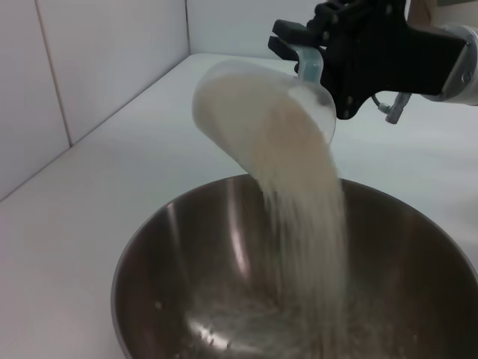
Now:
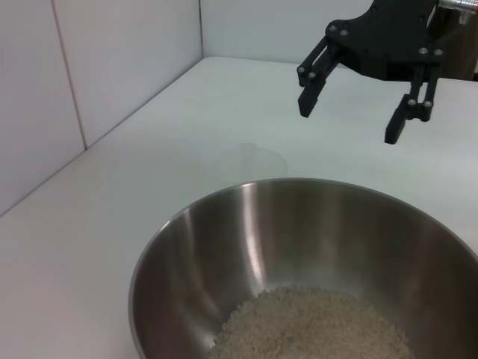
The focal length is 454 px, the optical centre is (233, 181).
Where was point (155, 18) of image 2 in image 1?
[140, 15]
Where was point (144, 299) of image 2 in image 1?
[128, 293]
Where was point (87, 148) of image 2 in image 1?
[71, 145]
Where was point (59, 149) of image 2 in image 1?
[43, 147]
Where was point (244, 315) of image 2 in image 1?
[229, 309]
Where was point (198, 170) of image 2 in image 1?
[184, 166]
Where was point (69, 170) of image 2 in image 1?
[53, 167]
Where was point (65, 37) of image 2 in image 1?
[48, 34]
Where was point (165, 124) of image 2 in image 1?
[151, 121]
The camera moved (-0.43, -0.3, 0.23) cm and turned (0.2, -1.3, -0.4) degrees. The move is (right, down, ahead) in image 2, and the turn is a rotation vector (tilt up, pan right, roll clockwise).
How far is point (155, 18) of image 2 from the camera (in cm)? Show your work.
In image 1: (140, 15)
Lens distortion: small
Corrected for the turn = (140, 15) rotated by (-0.2, 1.3, 0.4) degrees = (152, 17)
Shift in x = 152 - 155 = -3 px, too small to triangulate
Depth by eye ≈ 72.3 cm
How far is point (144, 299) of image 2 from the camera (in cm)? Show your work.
In image 1: (128, 293)
Lens distortion: small
Corrected for the turn = (128, 293) rotated by (-0.2, 1.3, 0.4) degrees = (138, 293)
Shift in x = 138 - 144 = -6 px, too small to triangulate
Depth by eye ≈ 28.5 cm
